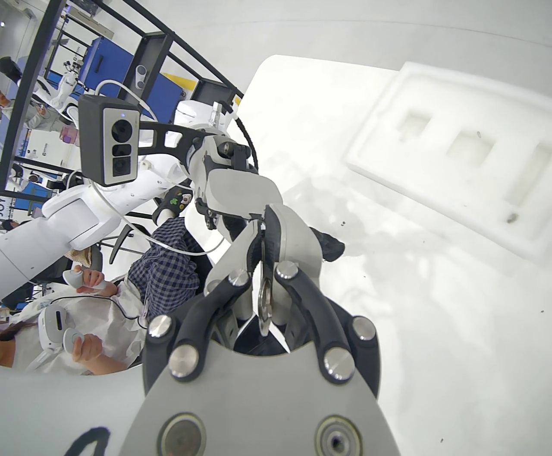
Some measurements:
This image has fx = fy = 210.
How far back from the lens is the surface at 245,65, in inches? roughly 60.9 in
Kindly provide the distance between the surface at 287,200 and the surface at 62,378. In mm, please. roughly 507 mm
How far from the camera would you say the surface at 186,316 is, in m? roughly 0.069 m
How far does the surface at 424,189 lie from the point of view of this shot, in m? roughly 0.310 m
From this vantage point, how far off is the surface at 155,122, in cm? roughly 20.8 cm
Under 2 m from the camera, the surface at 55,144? no
